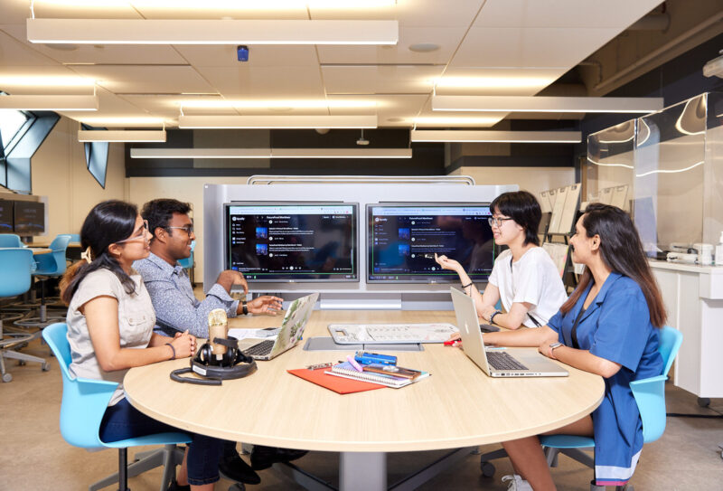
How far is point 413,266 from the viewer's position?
2.60 m

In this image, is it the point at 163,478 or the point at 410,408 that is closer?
the point at 410,408

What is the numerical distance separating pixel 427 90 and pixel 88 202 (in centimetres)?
679

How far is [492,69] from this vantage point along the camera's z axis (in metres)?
5.84

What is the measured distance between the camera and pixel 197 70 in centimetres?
580

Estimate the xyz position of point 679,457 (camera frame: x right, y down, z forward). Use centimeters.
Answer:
(167, 111, 281)

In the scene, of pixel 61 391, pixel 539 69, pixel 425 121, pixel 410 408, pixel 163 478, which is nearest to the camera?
pixel 410 408

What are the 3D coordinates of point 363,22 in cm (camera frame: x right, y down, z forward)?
(2, -161, 388)

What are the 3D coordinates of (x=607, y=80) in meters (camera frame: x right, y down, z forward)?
(3.55, -2.39, 7.74)

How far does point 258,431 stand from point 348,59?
492cm

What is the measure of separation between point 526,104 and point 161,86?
4315 mm

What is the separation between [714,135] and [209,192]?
3.73m

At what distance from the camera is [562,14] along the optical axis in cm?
436

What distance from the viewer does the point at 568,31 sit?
15.5ft

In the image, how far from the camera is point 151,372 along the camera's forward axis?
1.60 metres

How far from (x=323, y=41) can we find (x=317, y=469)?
2882mm

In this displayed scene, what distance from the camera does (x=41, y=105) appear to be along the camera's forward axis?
600 cm

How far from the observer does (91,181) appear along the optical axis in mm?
10031

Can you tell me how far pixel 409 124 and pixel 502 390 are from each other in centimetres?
805

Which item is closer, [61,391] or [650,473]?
[650,473]

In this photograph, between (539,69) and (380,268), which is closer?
(380,268)

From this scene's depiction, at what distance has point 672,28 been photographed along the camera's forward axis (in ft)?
19.9

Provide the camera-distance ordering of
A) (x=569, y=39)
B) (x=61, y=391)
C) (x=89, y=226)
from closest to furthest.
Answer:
(x=89, y=226) → (x=61, y=391) → (x=569, y=39)
